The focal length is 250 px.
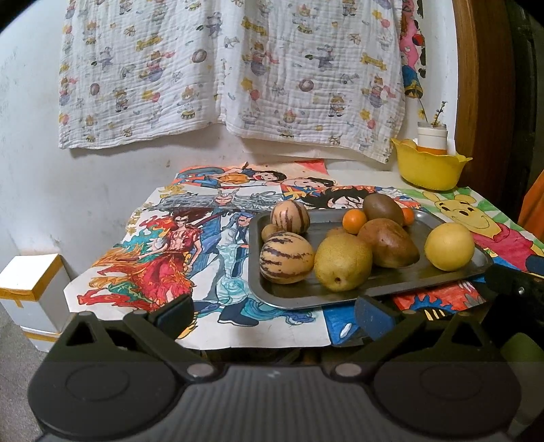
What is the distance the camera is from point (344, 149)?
623 mm

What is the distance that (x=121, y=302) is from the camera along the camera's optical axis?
0.192m

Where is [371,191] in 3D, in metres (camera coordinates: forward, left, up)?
(0.503, -0.207, 0.095)

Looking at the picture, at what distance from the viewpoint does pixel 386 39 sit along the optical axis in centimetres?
44.6

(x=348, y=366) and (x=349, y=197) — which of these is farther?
(x=349, y=197)

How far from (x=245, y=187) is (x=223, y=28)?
391 mm

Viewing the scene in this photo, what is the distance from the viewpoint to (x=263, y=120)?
0.535m

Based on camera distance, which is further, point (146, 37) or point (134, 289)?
point (146, 37)

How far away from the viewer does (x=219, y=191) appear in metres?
0.493

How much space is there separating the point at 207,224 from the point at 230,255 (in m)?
0.079

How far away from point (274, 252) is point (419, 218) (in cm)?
29.7

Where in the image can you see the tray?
[361,290]

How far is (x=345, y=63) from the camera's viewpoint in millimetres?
499

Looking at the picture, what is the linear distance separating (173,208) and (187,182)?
15.3cm

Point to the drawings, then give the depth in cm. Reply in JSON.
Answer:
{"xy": [163, 258], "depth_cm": 28.8}

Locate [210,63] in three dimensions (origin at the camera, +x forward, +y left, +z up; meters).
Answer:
(0.480, 0.152, 0.407)

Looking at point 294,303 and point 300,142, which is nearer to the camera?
point 294,303

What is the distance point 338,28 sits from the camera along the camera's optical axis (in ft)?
1.471

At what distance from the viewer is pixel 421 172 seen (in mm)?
508
